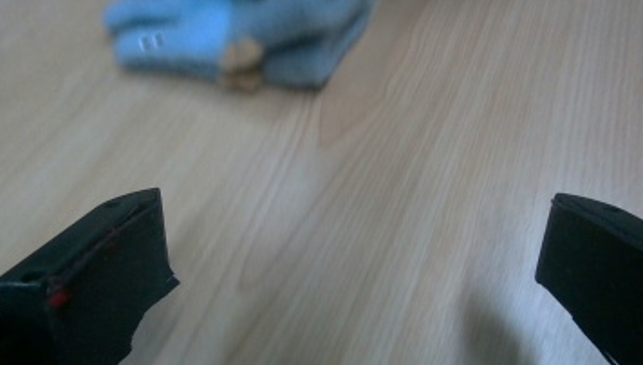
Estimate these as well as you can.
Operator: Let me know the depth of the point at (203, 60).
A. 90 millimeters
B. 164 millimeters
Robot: B
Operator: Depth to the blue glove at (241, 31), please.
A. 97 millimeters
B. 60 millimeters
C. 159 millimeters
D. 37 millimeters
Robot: C
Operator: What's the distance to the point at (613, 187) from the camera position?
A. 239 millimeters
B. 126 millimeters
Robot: B
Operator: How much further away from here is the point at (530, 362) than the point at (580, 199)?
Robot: 20 millimeters
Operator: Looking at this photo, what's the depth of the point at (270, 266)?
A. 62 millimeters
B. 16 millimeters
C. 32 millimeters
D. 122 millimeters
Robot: D
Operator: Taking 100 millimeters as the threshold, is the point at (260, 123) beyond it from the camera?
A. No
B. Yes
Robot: B
